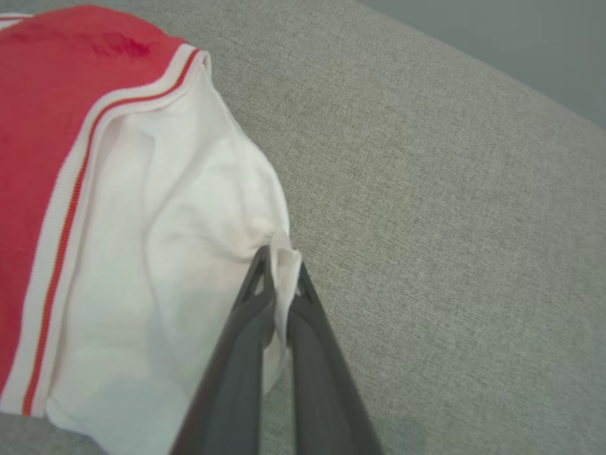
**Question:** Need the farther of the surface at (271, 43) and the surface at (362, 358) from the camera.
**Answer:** the surface at (271, 43)

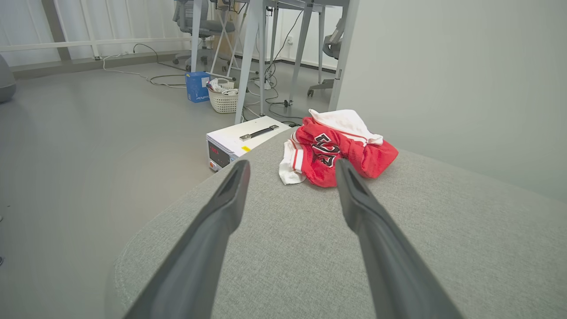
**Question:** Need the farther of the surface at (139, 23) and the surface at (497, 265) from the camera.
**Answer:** the surface at (139, 23)

